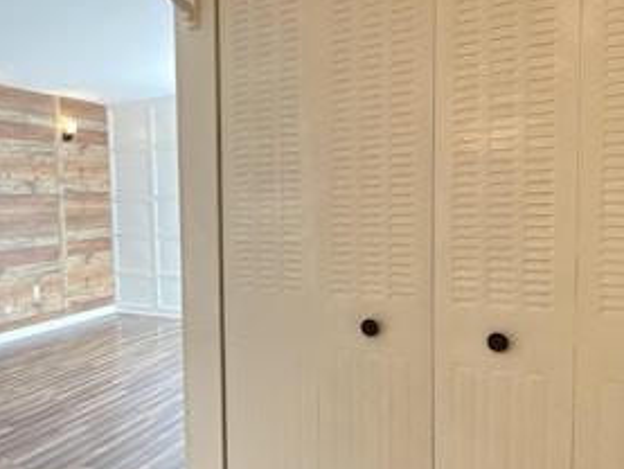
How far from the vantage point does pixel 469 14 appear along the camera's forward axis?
1.47 meters

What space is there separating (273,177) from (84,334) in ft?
15.9

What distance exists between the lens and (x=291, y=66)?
1.62m

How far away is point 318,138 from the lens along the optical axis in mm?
1603

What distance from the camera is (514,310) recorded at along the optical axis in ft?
4.85

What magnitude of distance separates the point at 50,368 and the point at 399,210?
13.1ft

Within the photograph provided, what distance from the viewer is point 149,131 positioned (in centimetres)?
665

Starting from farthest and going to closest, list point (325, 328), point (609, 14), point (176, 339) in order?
point (176, 339) → point (325, 328) → point (609, 14)

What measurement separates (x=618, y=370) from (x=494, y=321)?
266 millimetres

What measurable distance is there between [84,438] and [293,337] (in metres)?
2.16

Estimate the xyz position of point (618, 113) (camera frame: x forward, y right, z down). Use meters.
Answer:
(1.39, 0.64, -0.26)

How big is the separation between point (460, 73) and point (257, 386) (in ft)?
3.39

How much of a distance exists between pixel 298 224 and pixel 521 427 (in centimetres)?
75

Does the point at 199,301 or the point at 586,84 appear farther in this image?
the point at 199,301

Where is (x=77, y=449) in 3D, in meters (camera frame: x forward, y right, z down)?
(3.00, -1.33, 1.21)

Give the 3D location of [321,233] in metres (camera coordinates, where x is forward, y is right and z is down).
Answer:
(1.62, 0.01, 0.00)

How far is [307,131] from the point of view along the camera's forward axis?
1.61 m

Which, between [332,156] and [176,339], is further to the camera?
[176,339]

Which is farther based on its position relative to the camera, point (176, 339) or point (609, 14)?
point (176, 339)

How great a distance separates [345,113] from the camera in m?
1.58

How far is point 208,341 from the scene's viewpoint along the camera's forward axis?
178 cm

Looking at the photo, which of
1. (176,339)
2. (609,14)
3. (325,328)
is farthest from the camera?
(176,339)

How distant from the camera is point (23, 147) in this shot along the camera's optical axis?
219 inches
